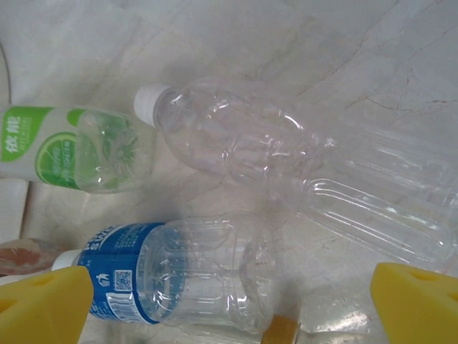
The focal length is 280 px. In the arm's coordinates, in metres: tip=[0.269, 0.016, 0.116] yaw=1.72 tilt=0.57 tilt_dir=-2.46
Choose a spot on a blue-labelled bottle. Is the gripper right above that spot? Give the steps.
Blue-labelled bottle: at (164, 283)
Spot straight below the gripper: (278, 227)
Gap right in the image: about -0.069 m
Gap up in the image: about -0.034 m
Image right, in the arm's axes = (cos(yaw), sin(yaw)) = (cos(1.72), sin(1.72)) = (-0.149, 0.989)
Image up, in the arm's axes = (-sin(yaw), cos(yaw)) = (-0.989, -0.149)
Move = gap right * image right + gap up * image up = -0.069 * (-0.149, 0.989) + (-0.034) * (-0.989, -0.149) = (0.044, -0.063) m
Goal = tip + move = (0.269, 0.016) + (0.044, -0.063) = (0.313, -0.047) m
Distance to move = sqrt(0.044^2 + (-0.063)^2) = 0.077 m
Lined up (within 0.02 m)? 0.077 >= 0.02, so no
